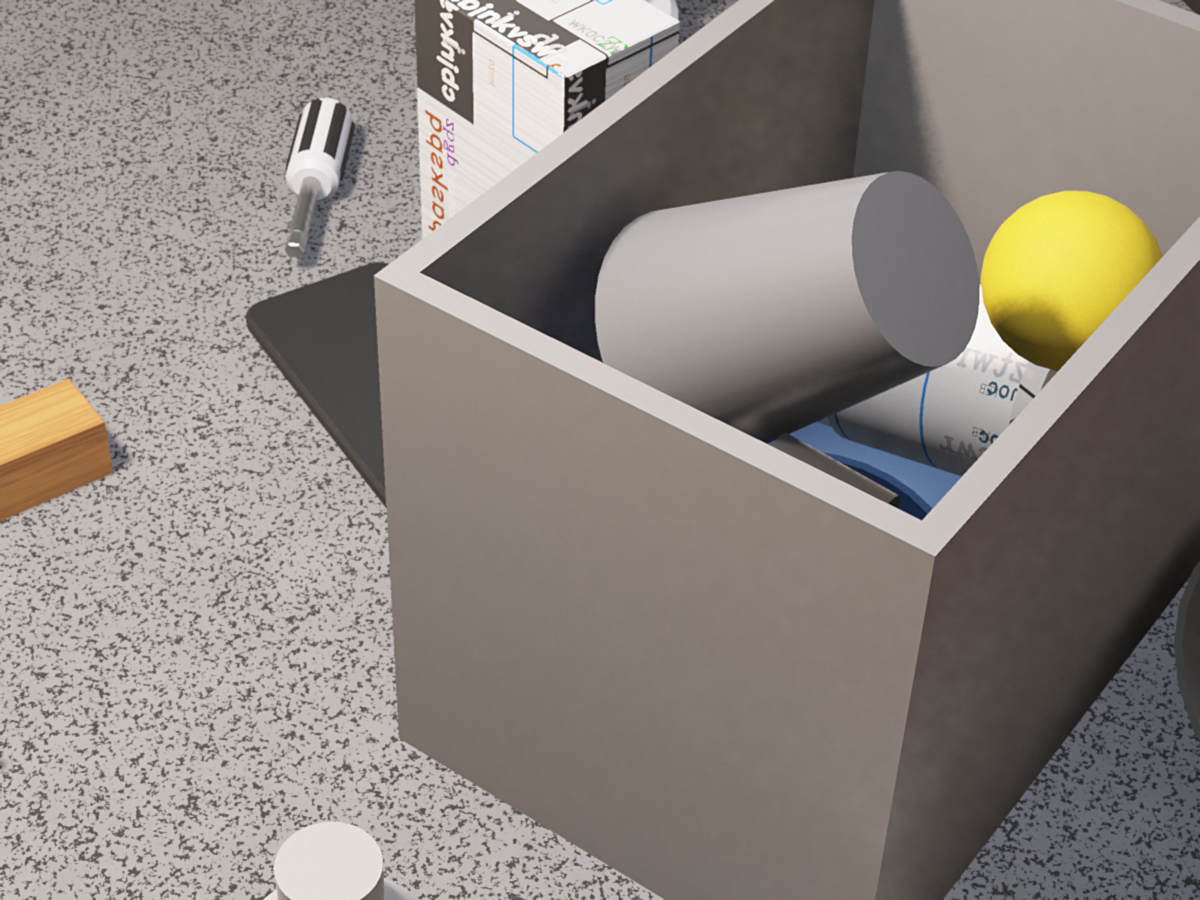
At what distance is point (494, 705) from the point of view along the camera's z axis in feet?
2.650

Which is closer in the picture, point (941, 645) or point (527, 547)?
point (941, 645)

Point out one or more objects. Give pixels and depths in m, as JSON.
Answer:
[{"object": "ball", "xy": [1062, 272], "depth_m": 0.796}]

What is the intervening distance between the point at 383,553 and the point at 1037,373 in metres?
0.272

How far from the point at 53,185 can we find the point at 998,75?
0.472m

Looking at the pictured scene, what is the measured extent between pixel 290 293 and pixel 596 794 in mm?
337

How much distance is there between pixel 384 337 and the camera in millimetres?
727

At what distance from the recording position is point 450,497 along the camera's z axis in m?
0.754

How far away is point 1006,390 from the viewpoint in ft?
2.791

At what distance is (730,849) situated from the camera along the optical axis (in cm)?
76.8

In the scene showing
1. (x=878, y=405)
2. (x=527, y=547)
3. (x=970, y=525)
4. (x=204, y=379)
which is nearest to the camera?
(x=970, y=525)

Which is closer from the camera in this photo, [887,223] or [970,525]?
[970,525]

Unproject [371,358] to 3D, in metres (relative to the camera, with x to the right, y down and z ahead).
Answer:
(-0.100, -0.040, 1.009)

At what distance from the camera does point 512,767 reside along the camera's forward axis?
0.823 meters

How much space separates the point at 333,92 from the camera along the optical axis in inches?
46.25

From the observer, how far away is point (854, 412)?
2.938 feet

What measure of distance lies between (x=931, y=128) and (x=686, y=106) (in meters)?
0.152

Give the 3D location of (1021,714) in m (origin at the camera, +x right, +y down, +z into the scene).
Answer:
(0.145, 0.091, 0.792)
